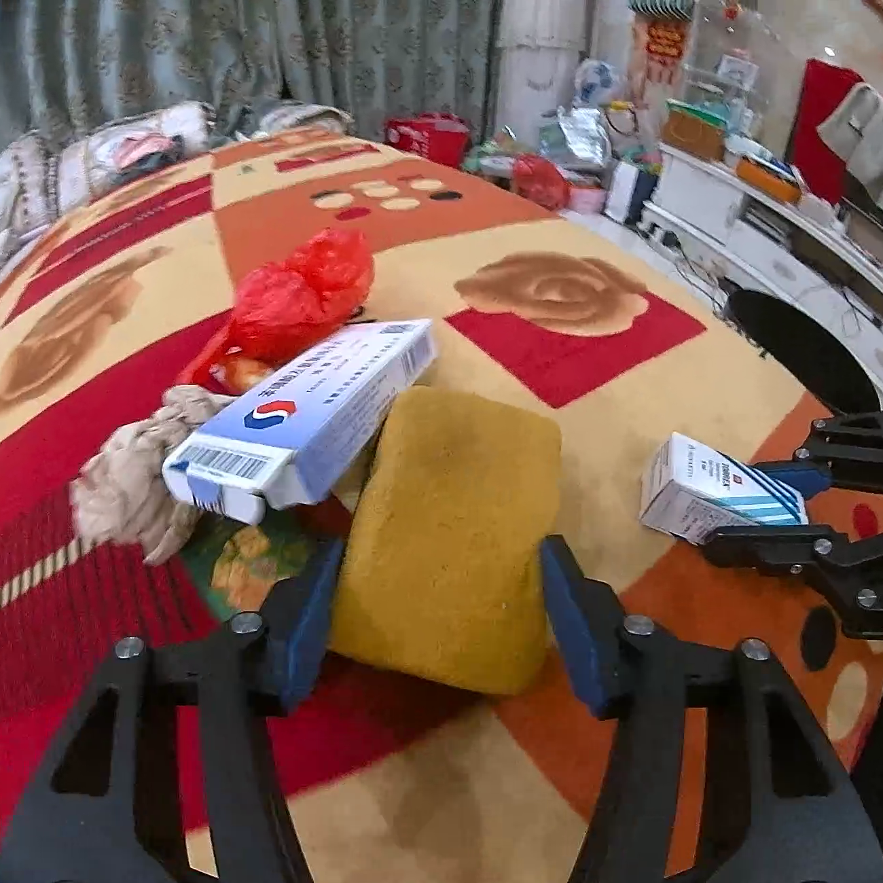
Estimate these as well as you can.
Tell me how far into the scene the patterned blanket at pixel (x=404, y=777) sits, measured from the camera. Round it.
It's 10 cm away.
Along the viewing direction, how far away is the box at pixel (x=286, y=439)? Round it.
Close to 11 cm.
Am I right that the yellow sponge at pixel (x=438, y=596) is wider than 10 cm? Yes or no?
No.
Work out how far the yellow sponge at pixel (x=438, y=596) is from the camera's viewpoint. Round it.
Roughly 10 cm.
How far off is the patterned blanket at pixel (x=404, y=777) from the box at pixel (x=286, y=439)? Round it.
Just about 11 cm.
